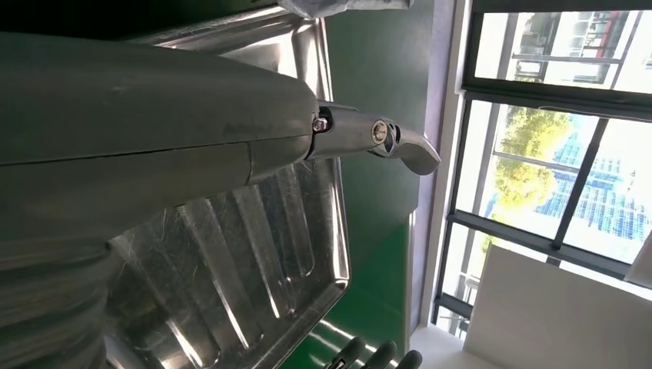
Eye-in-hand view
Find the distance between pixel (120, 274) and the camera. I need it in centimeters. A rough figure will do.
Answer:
About 21 cm.
